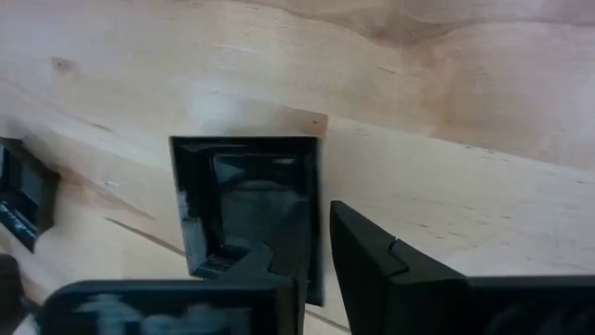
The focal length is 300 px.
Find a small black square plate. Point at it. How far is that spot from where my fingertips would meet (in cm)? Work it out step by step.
Where the fingertips would meet: at (325, 216), depth ≈ 10.9 cm
Small black square plate: at (30, 181), depth ≈ 19.3 cm
Forward = object depth − fingertip depth = 19.3 − 10.9 = 8.4 cm
Right of the fingertips ≈ -18.3 cm
Down from the fingertips ≈ -0.7 cm
Total distance = √(forward² + right² + down²) = √(8.4² + (-18.3)² + (-0.7)²) = 20.1 cm
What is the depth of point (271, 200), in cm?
11.9
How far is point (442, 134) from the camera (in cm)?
9.7
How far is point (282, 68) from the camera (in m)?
0.114
